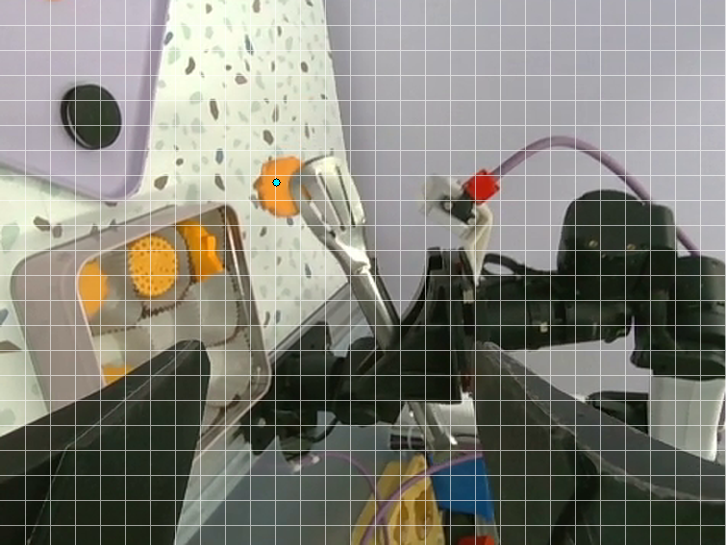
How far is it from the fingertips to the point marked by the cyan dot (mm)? Measured at the fingertips, my distance to the point marked by the cyan dot is 266 mm.
